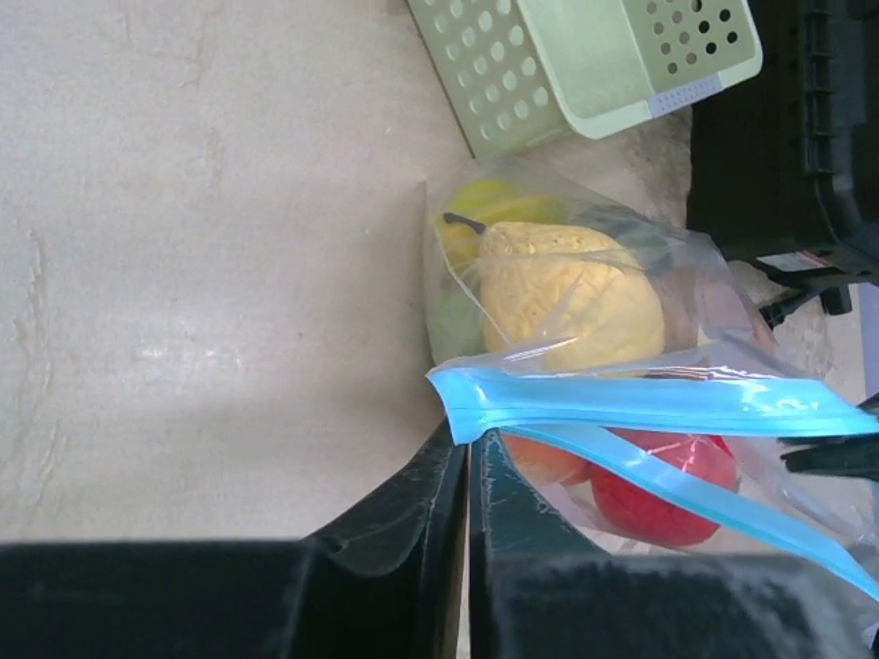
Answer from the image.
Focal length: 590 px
If you stood in front of the camera facing into its lens, which hand would be on the side of the blue zip strip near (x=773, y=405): right or left?
A. left B. right
A
After rotating the image a quarter turn to the right, would the blue zip strip sit below or above the yellow fruit near (x=567, y=288)?
A. above B. below
B
If a sensor reports each object's distance from the lens in meters, which reading would be lower, the yellow fruit near (x=567, y=288) or the blue zip strip?
A. the yellow fruit B. the blue zip strip
B
With only the camera's flash lighting them and equally reflective surfaces, which should I tell someone will look brighter, the blue zip strip or the yellow fruit near (x=567, y=288)?
A. the yellow fruit B. the blue zip strip
B
If you spun the picture half a turn, which of the blue zip strip or the yellow fruit near (x=567, y=288) would sit lower in the frame?
A. the yellow fruit B. the blue zip strip
A
